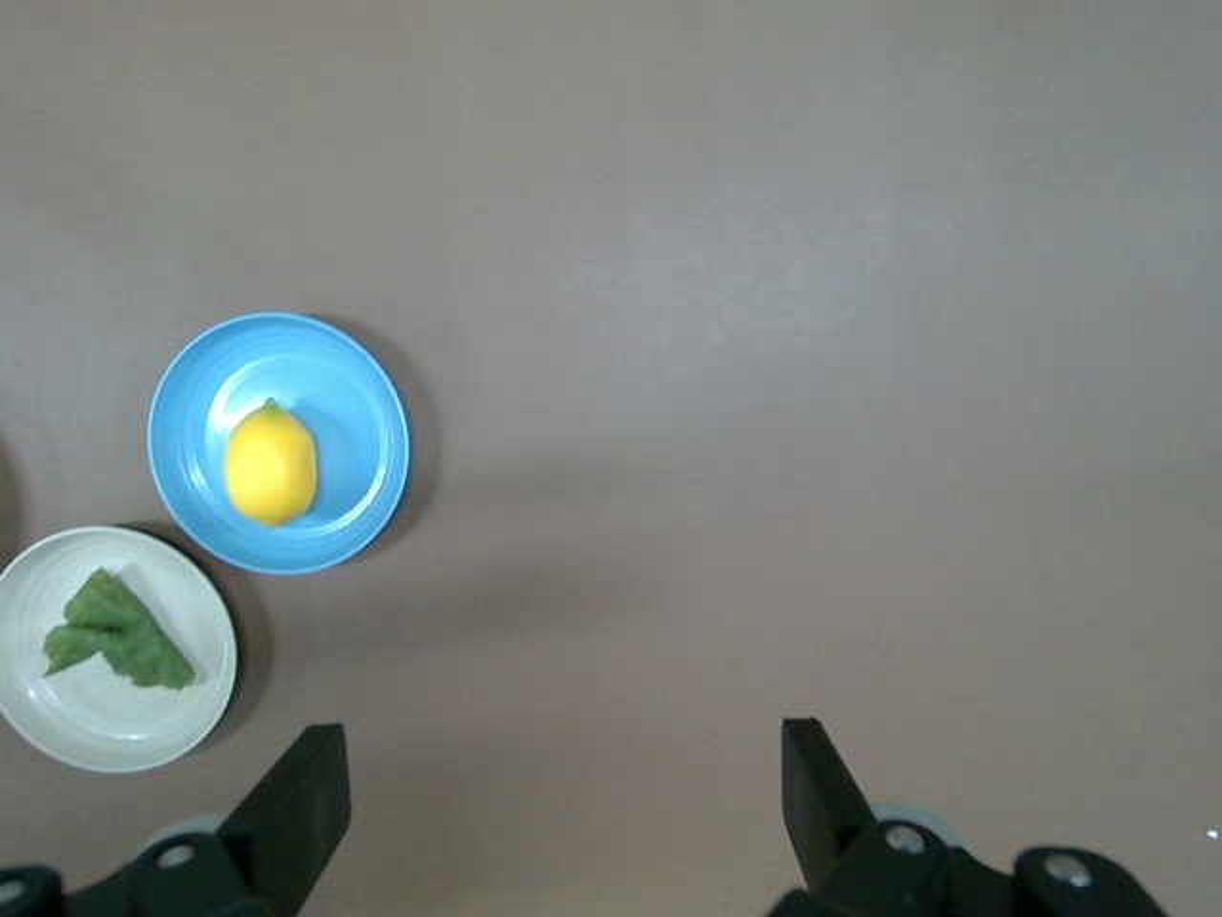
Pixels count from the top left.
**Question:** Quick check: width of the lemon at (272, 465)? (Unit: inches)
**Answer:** Around 2.9 in across.

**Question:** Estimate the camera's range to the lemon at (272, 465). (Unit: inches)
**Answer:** 20.3 in from the camera.

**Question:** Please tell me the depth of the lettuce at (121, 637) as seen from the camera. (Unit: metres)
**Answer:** 0.582 m.

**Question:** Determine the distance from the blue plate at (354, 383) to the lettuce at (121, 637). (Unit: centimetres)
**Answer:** The distance is about 27.8 cm.

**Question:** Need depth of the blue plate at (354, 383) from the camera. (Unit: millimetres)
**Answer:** Maybe 565 mm.

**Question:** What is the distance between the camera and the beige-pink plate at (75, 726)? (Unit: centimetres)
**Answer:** It's roughly 59.6 cm from the lens.

